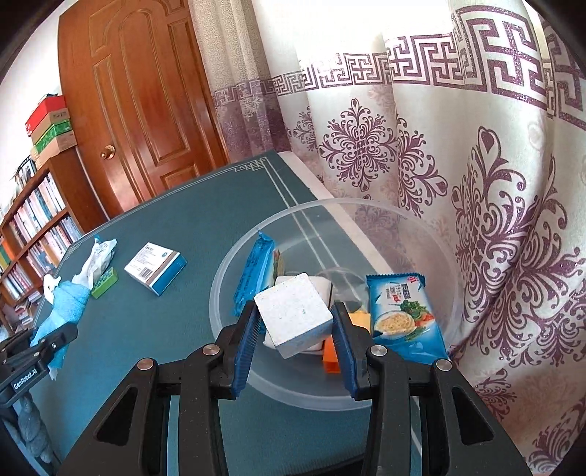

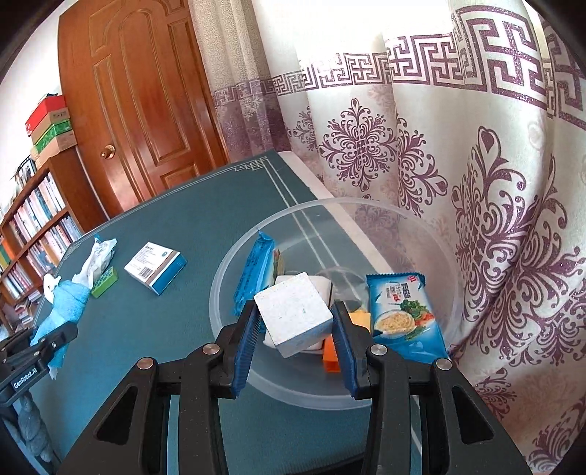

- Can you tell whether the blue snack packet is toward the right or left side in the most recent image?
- right
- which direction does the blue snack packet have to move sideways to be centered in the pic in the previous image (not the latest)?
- left
